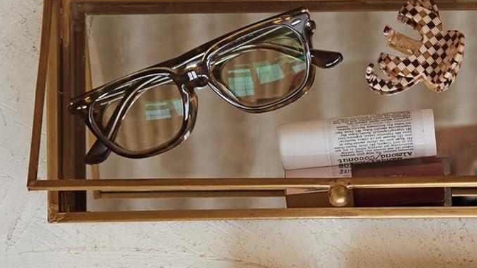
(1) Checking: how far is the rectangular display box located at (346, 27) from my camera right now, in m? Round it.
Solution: 0.59 meters, roughly.
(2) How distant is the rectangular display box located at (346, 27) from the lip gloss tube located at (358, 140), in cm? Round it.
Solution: I'd say 6 centimeters.
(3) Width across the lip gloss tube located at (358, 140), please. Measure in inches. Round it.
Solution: That'd be about 1 inch.
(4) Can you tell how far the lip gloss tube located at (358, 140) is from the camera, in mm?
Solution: Maybe 570 millimeters.
